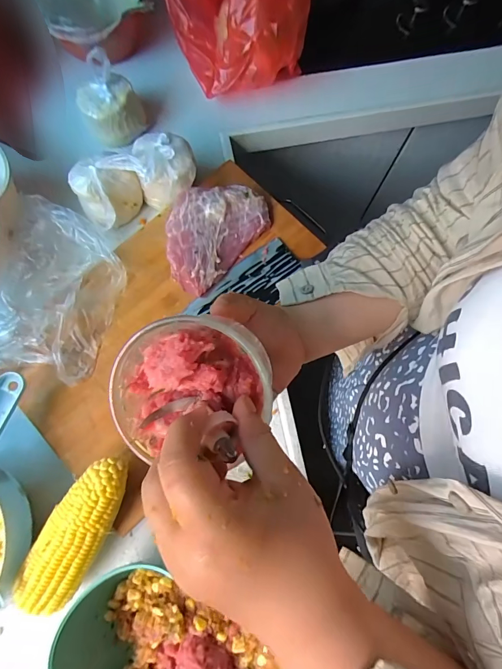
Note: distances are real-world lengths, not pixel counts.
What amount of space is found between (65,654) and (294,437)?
322 mm

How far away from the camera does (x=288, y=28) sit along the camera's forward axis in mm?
510

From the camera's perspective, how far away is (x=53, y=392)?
0.458 m

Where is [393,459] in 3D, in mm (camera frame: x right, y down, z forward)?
(130, 114, 322)

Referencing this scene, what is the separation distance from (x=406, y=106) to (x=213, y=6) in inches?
14.37

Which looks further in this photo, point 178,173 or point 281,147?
point 281,147

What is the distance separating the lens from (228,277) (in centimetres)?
49.2

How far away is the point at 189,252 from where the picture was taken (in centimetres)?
45.8

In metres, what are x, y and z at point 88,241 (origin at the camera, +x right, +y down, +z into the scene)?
(-0.219, -0.125, 0.476)

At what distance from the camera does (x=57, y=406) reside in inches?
17.93

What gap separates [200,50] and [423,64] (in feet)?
1.300

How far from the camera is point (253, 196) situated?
0.493 metres

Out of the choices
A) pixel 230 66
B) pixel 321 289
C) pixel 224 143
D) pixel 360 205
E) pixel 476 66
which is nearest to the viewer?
pixel 321 289

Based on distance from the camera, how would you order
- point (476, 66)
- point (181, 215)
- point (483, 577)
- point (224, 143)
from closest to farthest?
point (483, 577), point (181, 215), point (224, 143), point (476, 66)

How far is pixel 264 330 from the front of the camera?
283 mm

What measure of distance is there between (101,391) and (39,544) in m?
0.174

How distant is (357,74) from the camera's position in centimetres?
60.8

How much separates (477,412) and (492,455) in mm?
22

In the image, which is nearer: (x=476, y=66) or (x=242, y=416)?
(x=242, y=416)

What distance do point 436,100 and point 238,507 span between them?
74.6cm

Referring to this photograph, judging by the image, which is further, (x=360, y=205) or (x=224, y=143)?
(x=360, y=205)

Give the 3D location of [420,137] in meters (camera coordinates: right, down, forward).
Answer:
(0.329, -0.384, 0.686)

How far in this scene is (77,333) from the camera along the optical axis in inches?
18.46
